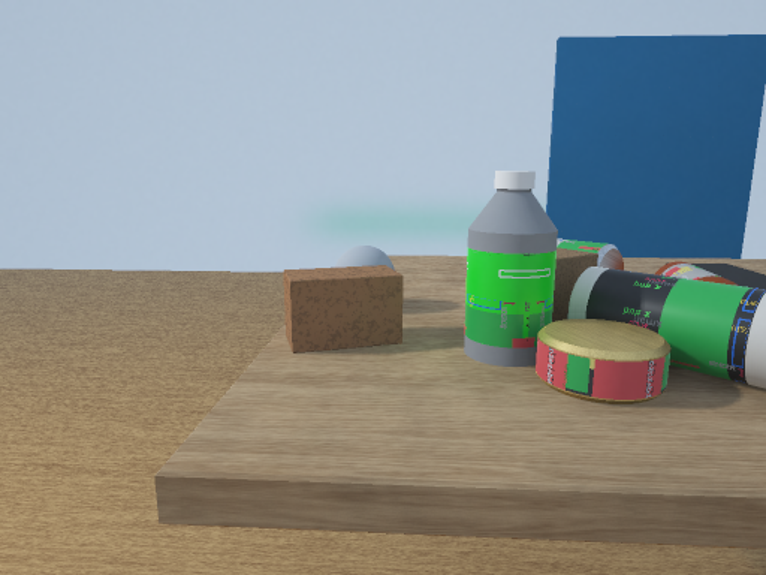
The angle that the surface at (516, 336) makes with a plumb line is 0 degrees.
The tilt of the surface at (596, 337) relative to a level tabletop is 0 degrees.
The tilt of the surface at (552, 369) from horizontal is 90 degrees.
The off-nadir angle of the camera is 78 degrees.
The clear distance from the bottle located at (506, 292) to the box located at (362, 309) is 5.2 cm.
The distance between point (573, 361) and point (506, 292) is 7.5 cm.
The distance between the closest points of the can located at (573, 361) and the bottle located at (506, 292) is 0.4 cm.
